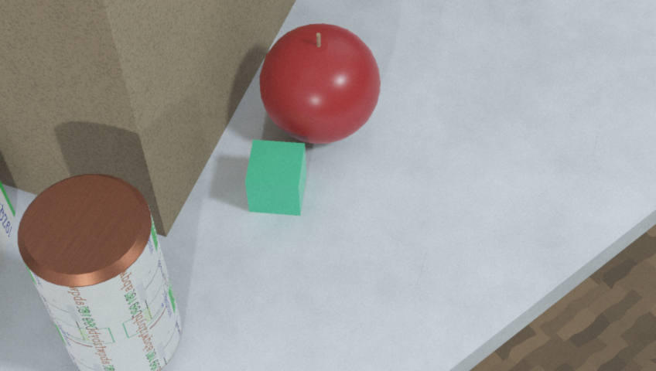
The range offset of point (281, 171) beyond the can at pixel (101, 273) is 5.5 inches.
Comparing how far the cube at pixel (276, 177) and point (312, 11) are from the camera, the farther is point (312, 11).
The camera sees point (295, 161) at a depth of 25.3 inches.
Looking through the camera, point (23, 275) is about 25.1 inches away.
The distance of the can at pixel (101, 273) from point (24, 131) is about 6.0 inches.
